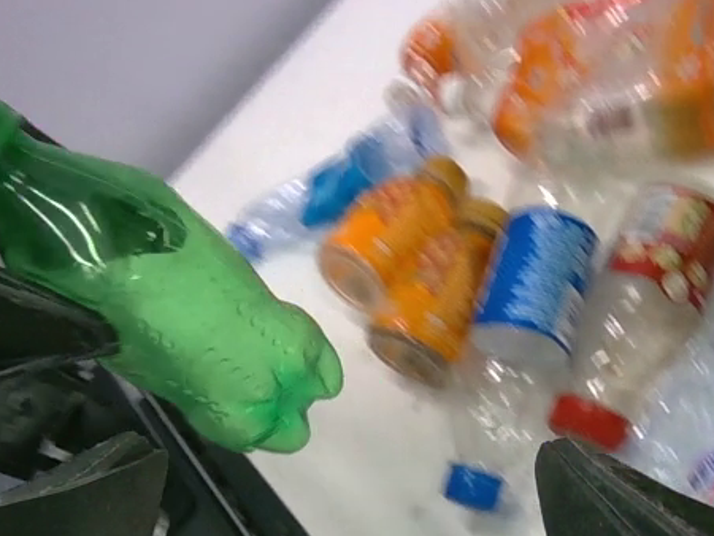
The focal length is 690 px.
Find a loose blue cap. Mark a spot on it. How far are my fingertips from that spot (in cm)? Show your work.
Where the fingertips would meet: at (347, 448), depth ≈ 14.9 cm
Loose blue cap: at (475, 486), depth ≈ 35.8 cm
Ahead = object depth - fingertip depth = 35.8 - 14.9 = 20.9 cm
Right of the fingertips ≈ 6.2 cm
Down from the fingertips ≈ 4.5 cm
Distance = √(ahead² + right² + down²) = √(20.9² + 6.2² + 4.5²) = 22.3 cm
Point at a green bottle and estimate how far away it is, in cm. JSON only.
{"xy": [170, 310], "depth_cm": 21.3}
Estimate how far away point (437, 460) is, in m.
0.418
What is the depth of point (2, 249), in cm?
19.9
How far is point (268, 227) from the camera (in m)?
0.572
